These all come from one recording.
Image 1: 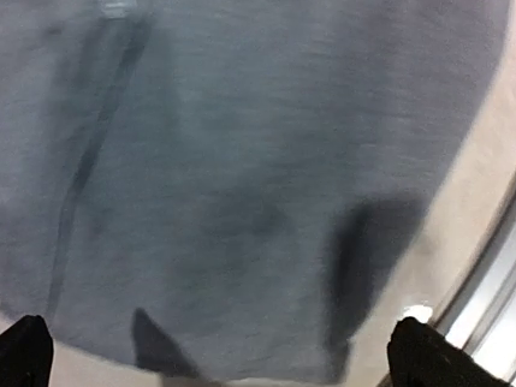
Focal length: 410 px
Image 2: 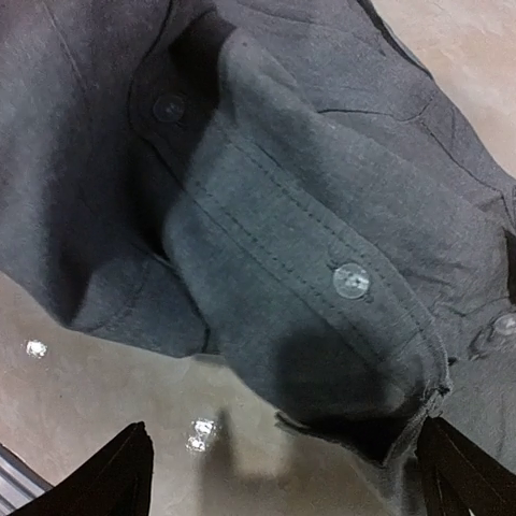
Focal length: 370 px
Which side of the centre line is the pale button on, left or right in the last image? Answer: right
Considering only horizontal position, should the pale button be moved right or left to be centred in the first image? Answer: right
